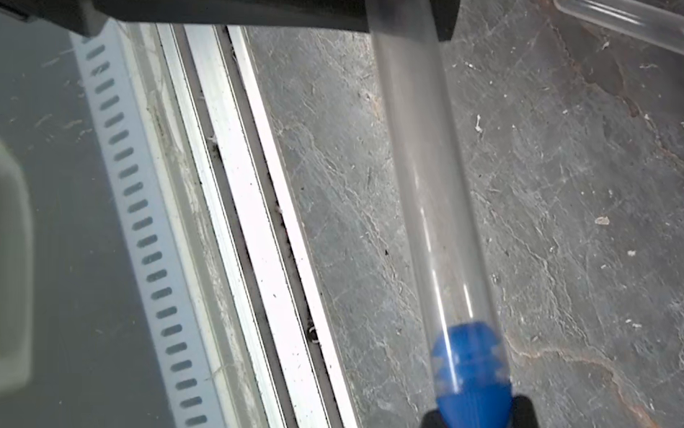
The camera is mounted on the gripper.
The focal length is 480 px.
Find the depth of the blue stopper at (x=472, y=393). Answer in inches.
It's about 3.3 in away.
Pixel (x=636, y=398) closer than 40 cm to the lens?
Yes
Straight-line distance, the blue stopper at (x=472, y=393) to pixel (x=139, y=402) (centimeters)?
Estimated: 33.4 cm.
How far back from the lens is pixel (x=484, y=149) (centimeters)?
About 23.4 cm.
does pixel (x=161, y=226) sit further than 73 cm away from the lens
No
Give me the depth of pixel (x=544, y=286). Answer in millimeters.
Looks like 227 mm.
